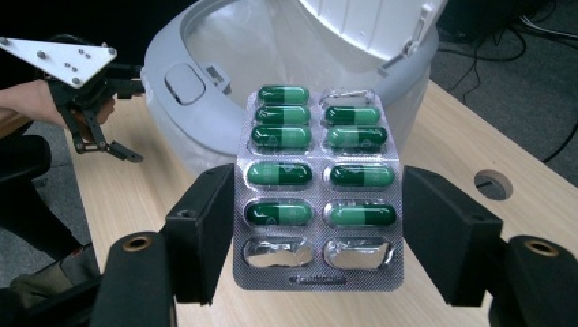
The blister pack at column 318, row 239 sits 8.3 centimeters from the camera.
The true width of the blister pack at column 318, row 239 is 4.8 centimeters.
